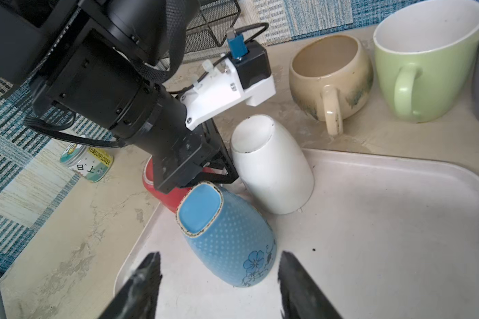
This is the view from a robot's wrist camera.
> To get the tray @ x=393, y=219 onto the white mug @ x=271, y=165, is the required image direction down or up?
Up.
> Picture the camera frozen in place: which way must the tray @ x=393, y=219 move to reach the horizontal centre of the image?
Left.
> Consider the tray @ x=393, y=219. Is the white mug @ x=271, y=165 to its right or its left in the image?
Left.
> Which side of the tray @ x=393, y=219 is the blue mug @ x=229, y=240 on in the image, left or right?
Left.
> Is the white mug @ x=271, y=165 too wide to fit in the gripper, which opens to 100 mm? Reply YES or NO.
NO.
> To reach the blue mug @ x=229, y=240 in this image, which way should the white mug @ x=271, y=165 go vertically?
Down.
